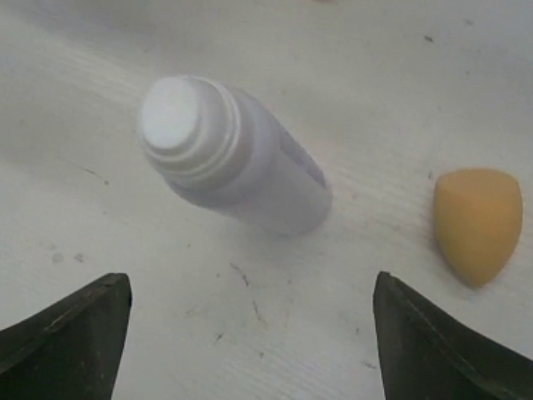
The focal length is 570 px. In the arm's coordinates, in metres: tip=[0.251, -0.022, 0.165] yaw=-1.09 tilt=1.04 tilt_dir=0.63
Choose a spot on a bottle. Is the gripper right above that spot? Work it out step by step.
Bottle: pixel (218, 148)
Where the gripper would land: (336, 295)
Error right in the picture ≈ -0.013 m
Error up in the picture ≈ 0.040 m
Picture right, in the arm's axes = (cos(yaw), sin(yaw)) = (cos(-1.09), sin(-1.09)) = (0.462, -0.887)
Picture up, in the arm's axes = (-sin(yaw), cos(yaw)) = (0.887, 0.462)
Move = error right × picture right + error up × picture up = -0.013 × (0.462, -0.887) + 0.040 × (0.887, 0.462) = (0.029, 0.030) m
Goal = tip + move = (0.251, -0.022) + (0.029, 0.030) = (0.280, 0.008) m
Distance to move = √(0.029² + 0.030²) = 0.042 m
Lined up (within 0.02 m)? 0.042 ≥ 0.02, so no
